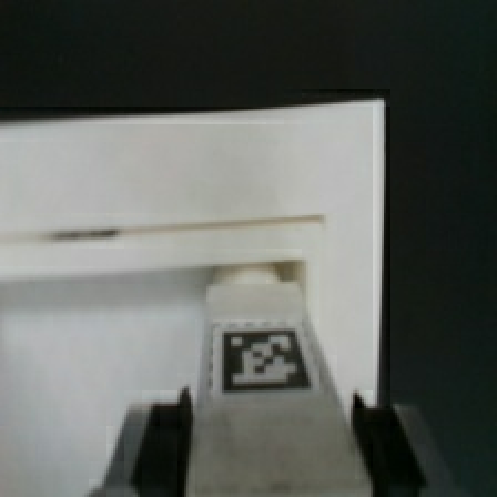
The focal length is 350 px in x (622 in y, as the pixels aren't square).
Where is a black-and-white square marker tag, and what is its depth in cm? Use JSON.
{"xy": [274, 360], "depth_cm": 8.0}
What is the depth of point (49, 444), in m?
0.148
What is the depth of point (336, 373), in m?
0.127
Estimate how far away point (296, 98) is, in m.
0.142
